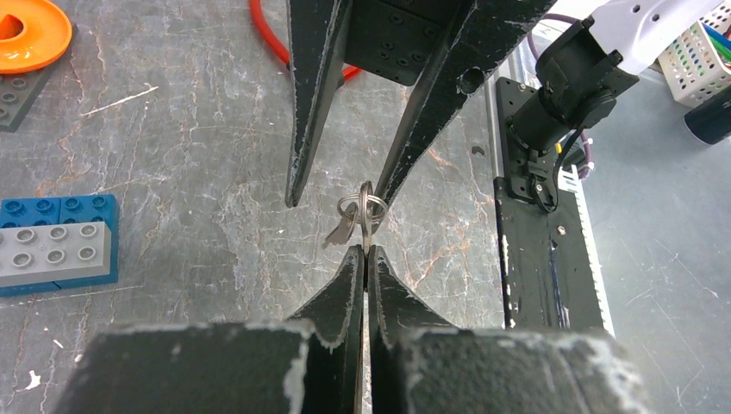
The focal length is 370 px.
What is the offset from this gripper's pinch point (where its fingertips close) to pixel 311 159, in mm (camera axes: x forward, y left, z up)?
(8, 23, 39)

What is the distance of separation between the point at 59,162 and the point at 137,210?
0.072 m

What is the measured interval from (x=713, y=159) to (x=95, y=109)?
0.871 meters

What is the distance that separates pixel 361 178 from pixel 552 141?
0.243 meters

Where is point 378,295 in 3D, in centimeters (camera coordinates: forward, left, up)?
(9.5, -0.2, -2.2)

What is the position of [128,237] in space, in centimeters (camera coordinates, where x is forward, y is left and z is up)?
(28.6, 18.7, -2.3)

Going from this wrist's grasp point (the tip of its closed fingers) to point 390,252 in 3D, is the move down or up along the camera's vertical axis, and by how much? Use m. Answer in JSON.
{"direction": "down", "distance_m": 0.023}

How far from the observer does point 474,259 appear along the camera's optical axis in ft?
1.241

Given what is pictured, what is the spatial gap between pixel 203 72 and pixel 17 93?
0.146 metres

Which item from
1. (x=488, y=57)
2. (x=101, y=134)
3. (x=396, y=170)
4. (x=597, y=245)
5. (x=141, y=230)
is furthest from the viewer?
(x=597, y=245)

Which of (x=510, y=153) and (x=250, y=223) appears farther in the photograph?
(x=510, y=153)

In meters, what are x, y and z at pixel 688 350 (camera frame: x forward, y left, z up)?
(0.409, -0.351, -0.157)

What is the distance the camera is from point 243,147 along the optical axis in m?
0.354

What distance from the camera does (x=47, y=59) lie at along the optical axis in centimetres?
30.3

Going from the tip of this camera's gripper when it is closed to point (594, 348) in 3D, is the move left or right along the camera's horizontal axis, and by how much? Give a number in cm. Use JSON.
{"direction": "right", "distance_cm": 2.2}

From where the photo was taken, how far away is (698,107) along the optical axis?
2.102ft

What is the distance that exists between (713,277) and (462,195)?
365 millimetres

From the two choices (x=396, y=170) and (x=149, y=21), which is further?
(x=149, y=21)

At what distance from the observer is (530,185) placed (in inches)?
17.41

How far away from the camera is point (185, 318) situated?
0.895 ft

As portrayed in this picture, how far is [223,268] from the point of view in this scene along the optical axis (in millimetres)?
297

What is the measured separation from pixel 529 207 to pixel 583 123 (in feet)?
0.347

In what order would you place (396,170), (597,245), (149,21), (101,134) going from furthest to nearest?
(597,245) → (149,21) → (101,134) → (396,170)

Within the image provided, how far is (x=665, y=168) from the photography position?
562mm

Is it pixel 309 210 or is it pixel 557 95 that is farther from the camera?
pixel 557 95

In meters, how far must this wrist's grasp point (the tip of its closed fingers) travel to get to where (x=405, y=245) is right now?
0.215

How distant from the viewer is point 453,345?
1.29 inches
